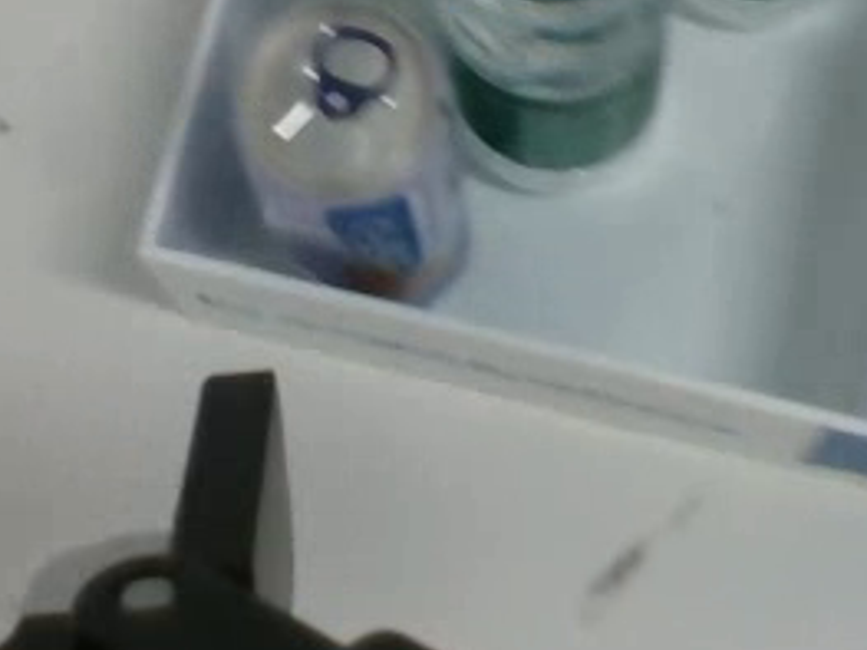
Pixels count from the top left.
the slim metal can at (341, 97) camera depth	462 mm
gripper opening for the slim metal can at (341, 97)	49 mm
